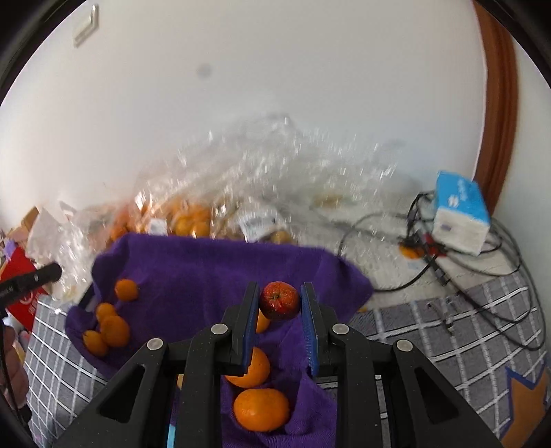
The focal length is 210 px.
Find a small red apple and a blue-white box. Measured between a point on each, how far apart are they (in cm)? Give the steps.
Small red apple: at (280, 301), depth ≈ 10.6 cm
Blue-white box: at (460, 217), depth ≈ 20.4 cm
Gap across the image ≈ 24.5 cm
Depth gap = 20.4 − 10.6 = 9.8 cm
Total distance = √(gap across the image² + depth gap²) = √(24.5² + 9.8²) = 26.4 cm
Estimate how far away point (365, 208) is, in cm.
28.8
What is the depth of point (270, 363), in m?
0.162
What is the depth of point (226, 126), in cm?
30.6
